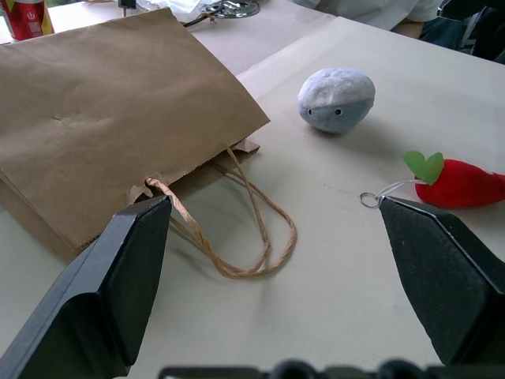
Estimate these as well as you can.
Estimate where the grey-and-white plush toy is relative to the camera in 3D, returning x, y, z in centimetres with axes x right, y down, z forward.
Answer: (8.6, -9.8, 31.5)
